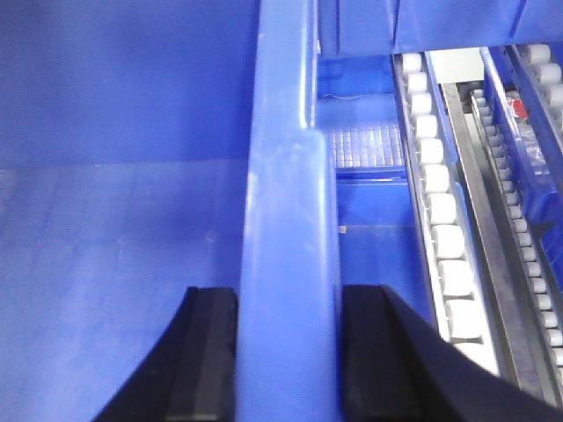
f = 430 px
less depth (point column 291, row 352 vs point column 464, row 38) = Point column 291, row 352.
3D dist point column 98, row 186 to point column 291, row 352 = 0.276 m.
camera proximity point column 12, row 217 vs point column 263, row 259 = Point column 263, row 259.
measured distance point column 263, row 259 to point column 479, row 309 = 0.313 m.
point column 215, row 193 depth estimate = 0.317 m.
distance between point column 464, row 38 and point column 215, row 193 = 0.380 m.
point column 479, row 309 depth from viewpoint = 0.355 m.
